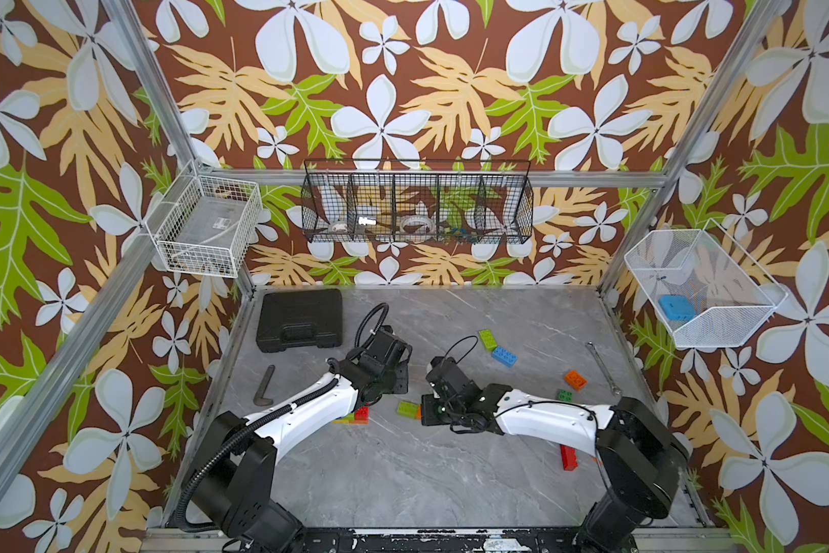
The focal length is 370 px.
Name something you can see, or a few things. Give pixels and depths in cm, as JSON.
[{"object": "grey allen key", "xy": [259, 398], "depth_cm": 97.2}, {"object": "black plastic tool case", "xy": [282, 323], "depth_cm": 105.9}, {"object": "silver combination wrench", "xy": [589, 343], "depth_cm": 108.6}, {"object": "small orange upturned lego brick", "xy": [573, 378], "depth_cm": 100.0}]
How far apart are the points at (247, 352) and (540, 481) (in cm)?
84.7
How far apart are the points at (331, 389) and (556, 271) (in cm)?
93.2
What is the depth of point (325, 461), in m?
0.878
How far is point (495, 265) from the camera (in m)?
1.215
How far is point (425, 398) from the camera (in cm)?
79.0
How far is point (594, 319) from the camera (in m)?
1.157
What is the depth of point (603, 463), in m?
0.473
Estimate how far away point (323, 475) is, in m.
0.858
